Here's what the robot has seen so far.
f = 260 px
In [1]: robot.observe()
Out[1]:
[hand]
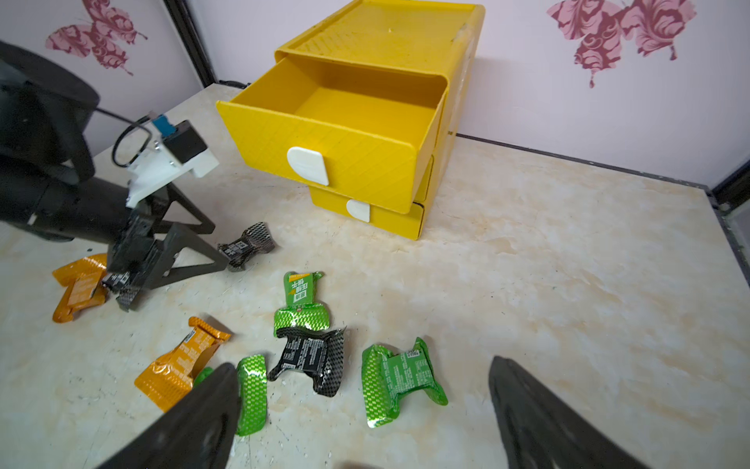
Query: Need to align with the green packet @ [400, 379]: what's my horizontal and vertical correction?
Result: right by 0.034 metres, down by 0.169 metres
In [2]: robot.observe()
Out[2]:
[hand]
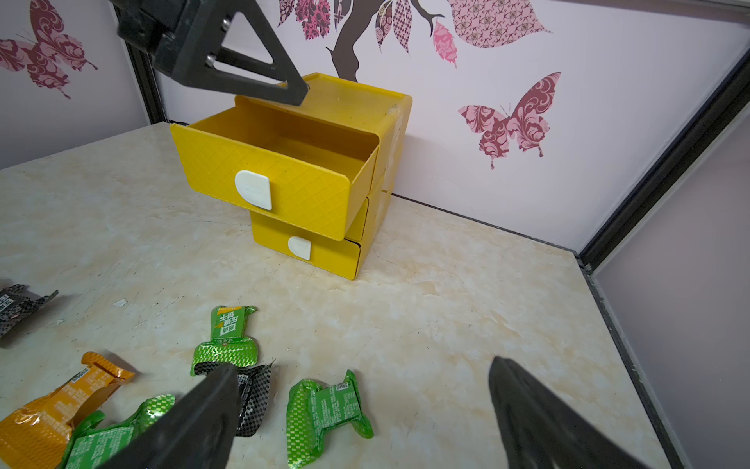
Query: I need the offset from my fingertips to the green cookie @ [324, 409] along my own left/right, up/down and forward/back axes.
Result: left by 0.044 metres, down by 0.190 metres, forward by 0.100 metres
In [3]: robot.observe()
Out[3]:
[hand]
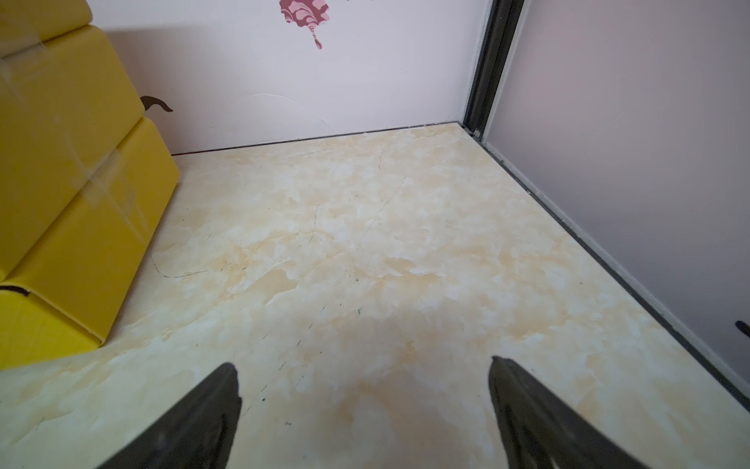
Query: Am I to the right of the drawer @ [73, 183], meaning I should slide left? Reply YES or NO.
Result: YES
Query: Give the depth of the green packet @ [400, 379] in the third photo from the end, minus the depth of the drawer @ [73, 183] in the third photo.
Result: 0.093 metres
